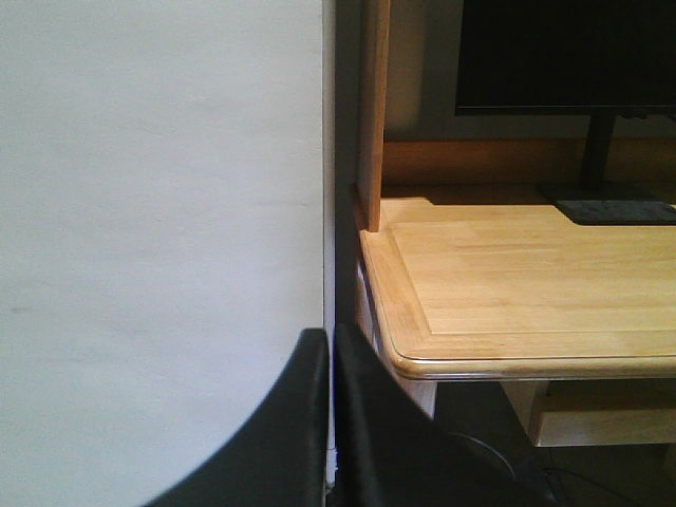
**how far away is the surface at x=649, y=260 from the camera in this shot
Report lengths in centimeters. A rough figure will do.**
65 cm from the camera.

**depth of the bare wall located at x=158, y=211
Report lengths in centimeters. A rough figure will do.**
Approximately 72 cm.

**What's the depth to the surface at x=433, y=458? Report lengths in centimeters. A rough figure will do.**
The surface at x=433, y=458 sits about 7 cm away.

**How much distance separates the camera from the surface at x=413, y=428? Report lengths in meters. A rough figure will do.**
I'd estimate 0.08 m.

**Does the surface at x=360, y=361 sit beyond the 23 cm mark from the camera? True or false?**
False

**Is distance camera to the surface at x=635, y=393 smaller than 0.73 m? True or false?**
True

